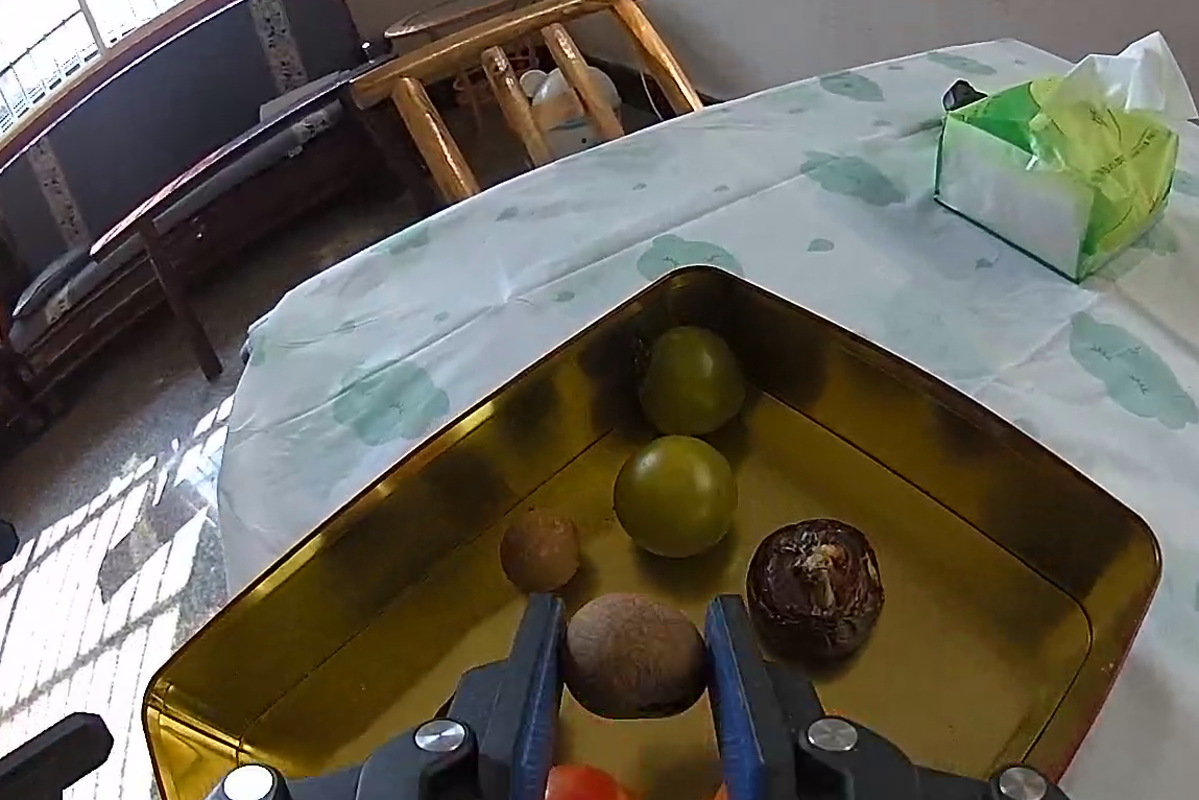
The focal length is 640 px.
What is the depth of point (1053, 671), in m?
0.15
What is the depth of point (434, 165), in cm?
62.9
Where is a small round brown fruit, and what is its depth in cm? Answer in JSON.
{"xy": [634, 656], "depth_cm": 10.6}
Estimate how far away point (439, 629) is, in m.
0.20
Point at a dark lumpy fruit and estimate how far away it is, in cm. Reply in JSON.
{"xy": [814, 577], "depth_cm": 15.7}
